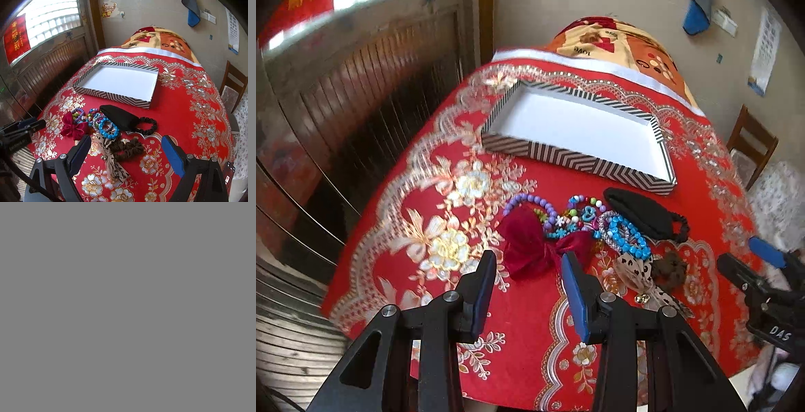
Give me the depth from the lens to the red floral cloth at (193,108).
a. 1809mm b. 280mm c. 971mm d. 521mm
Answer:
b
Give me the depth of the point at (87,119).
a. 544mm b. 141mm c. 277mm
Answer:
c
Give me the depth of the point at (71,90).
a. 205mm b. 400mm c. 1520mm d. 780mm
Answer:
b
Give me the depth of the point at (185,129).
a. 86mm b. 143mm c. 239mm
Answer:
c
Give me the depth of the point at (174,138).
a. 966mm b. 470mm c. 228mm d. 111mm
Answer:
c
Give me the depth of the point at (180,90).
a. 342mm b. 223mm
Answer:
a
